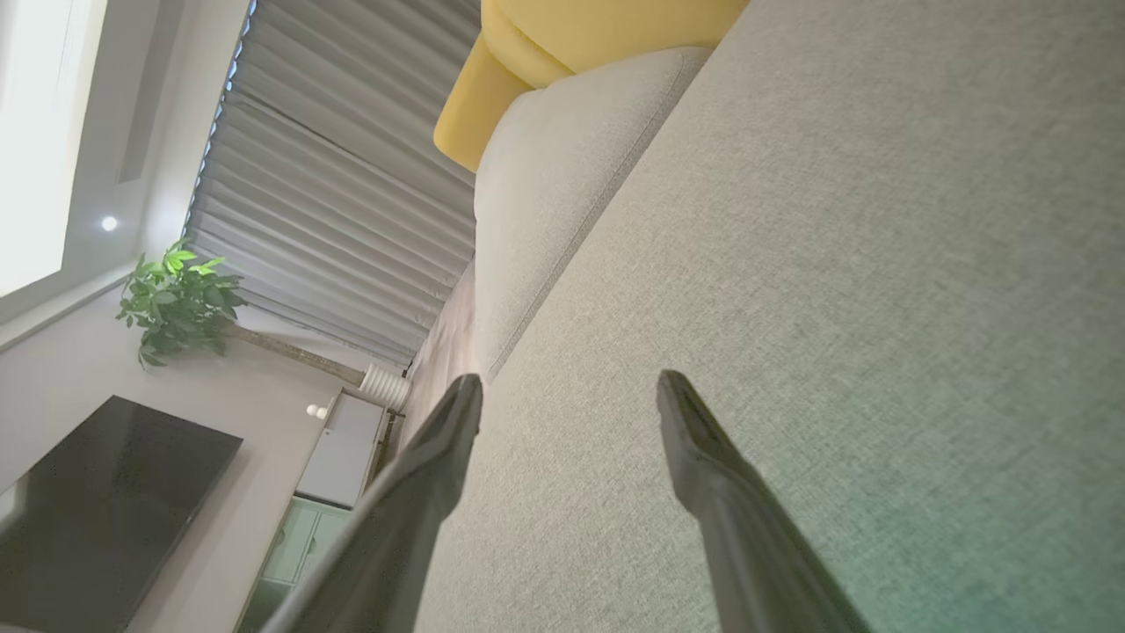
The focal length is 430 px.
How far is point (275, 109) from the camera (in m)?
3.043
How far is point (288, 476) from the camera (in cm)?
265.4
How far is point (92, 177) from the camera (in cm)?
253.3
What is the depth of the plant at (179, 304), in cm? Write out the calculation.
True size ≈ 68.2 cm
Endpoints: (169, 249), (188, 348)
Size in the image = √((188 − 169)² + (348 − 249)²) = 101 px
Depth = focal length × true size / size in the image = 430 × 68.2 / 101 = 290.4 cm
